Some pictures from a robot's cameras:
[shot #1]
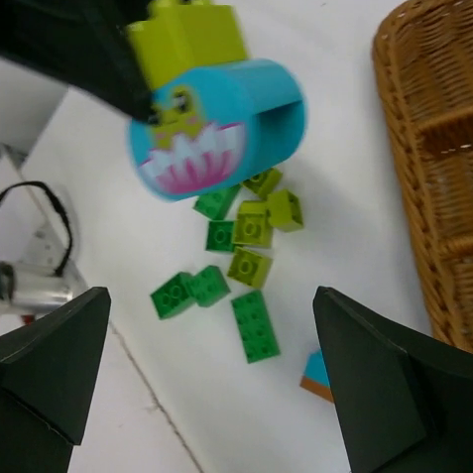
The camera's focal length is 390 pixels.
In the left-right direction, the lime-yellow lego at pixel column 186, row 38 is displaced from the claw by 7 mm to the left.
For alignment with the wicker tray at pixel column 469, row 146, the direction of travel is right.
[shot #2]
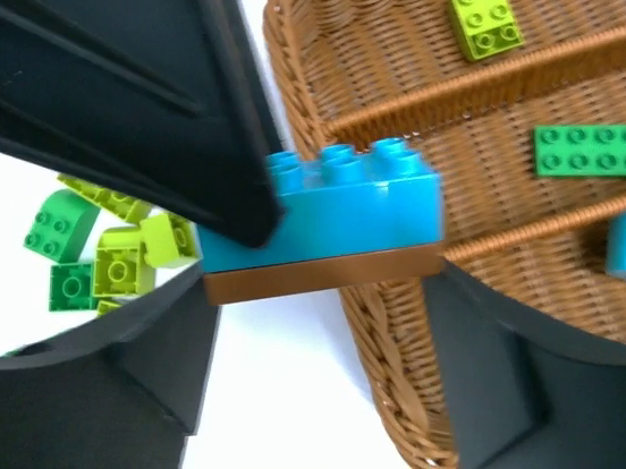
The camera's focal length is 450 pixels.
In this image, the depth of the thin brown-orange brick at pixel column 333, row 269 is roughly 119 mm.
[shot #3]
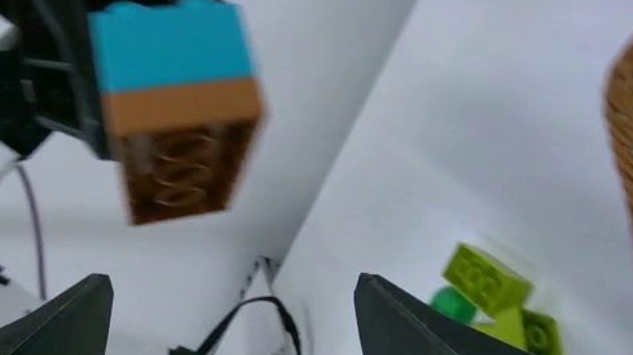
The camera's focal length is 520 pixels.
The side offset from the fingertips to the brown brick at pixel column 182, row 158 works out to 11 mm to the left.
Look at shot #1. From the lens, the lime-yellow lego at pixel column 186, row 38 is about 123 mm away.
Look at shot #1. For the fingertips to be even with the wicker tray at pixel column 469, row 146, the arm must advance 165 mm.
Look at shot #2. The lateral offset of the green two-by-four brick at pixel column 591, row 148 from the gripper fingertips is 161 mm to the right.
